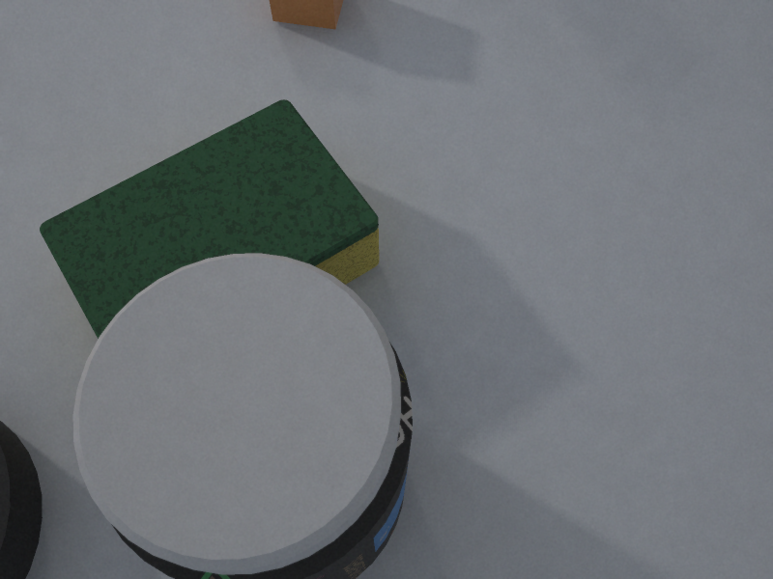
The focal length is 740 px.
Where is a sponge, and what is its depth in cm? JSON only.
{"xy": [216, 213], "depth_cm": 26.3}
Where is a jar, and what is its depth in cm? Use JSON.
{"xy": [246, 424], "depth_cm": 16.1}
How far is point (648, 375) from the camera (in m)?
0.275
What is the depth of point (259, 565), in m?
0.151
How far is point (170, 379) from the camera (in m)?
0.166
